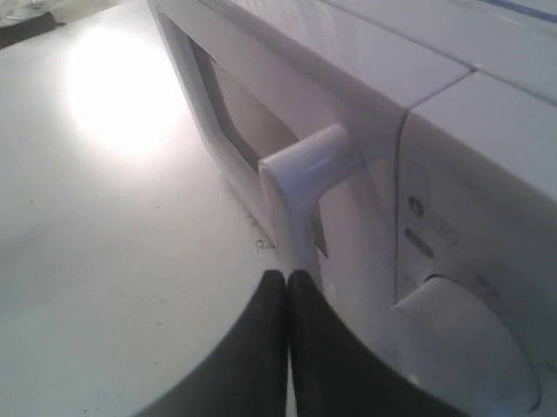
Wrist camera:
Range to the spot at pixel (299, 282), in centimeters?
Looking through the camera, the spot at pixel (299, 282) is about 10.5cm away.
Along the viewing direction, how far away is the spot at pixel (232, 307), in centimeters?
Along the camera's viewing axis, the spot at pixel (232, 307) is 37.0cm out.
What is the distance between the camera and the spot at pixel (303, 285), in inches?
The estimated depth of the spot at pixel (303, 285) from the camera is 4.1in.
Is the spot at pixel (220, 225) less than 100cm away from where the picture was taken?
Yes
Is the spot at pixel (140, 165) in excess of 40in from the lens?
No
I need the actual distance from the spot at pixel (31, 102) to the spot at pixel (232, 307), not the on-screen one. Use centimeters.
The vector from the spot at pixel (31, 102) to the spot at pixel (232, 307) has a length of 51.7cm.
